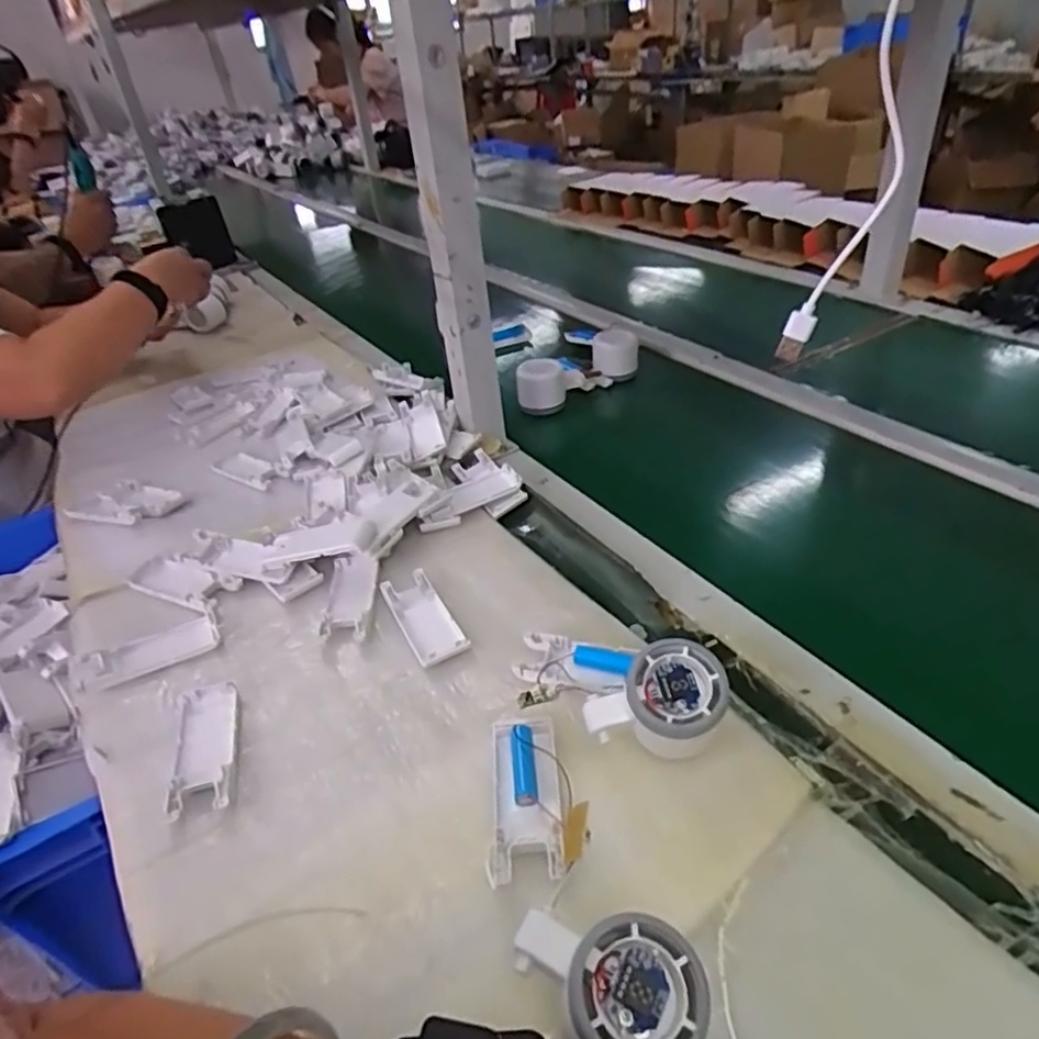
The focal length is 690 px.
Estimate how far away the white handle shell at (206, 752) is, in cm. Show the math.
Opposite edges: (193, 690), (177, 820)
Real span ≈ 8.9 cm
Apparent span = √((193 − 177)² + (820 − 690)²) = 131 px
Distance = focal length × real span / apparent span = 690 × 8.9 / 131 = 46.9 cm
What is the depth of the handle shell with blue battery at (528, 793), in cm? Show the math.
Opposite edges: (513, 720), (506, 885)
Real span ≈ 9.8 cm
Apparent span = √((513 − 506)² + (885 − 720)²) = 165 px
Distance = focal length × real span / apparent span = 690 × 9.8 / 165 = 41.0 cm
